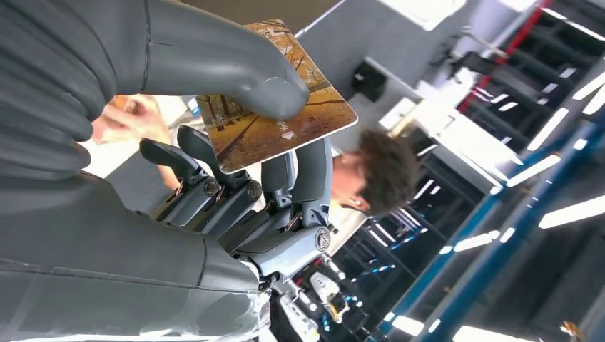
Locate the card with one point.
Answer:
(279,122)

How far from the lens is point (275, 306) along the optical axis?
6.403 feet

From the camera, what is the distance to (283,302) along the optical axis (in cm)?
198.1
